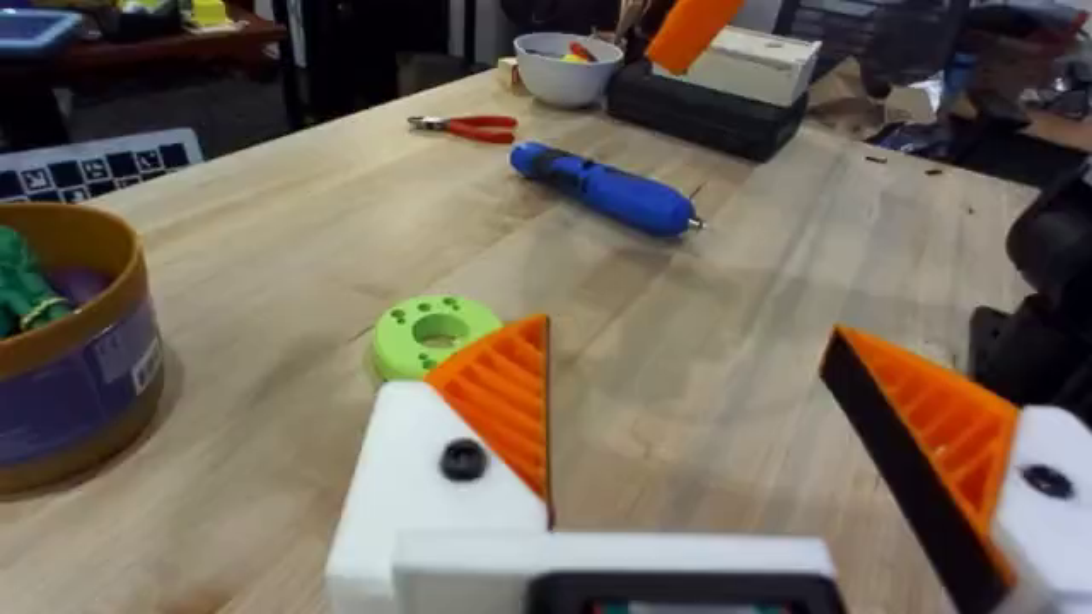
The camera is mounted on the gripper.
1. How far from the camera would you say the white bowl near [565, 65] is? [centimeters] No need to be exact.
Close to 81 cm.
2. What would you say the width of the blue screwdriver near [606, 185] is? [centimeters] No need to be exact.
Best guess: 5 cm.
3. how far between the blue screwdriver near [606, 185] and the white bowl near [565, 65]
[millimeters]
It's about 299 mm.
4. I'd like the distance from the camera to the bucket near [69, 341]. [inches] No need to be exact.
11 in or so.
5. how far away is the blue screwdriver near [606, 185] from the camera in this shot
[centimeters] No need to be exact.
Looks like 60 cm.
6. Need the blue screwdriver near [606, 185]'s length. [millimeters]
It measures roughly 213 mm.
